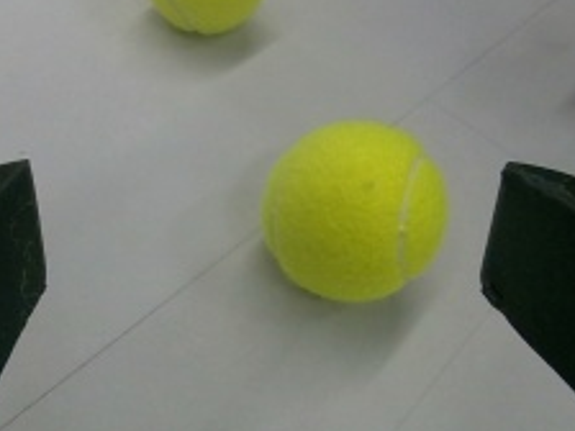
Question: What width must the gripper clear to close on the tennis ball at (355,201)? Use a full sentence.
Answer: Measured across, the tennis ball at (355,201) comes to 6.2 centimeters.

